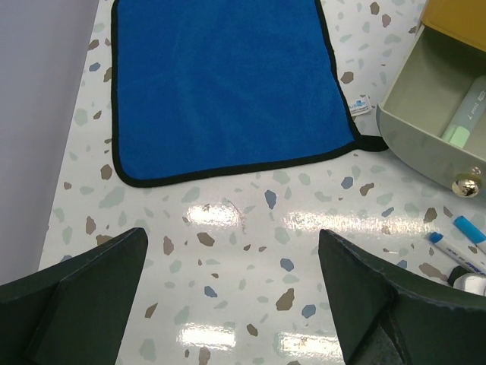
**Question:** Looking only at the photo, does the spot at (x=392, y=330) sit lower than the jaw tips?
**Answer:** yes

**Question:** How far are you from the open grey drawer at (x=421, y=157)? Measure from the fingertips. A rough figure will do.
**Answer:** approx 23 centimetres

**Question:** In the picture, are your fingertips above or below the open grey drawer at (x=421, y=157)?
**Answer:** below

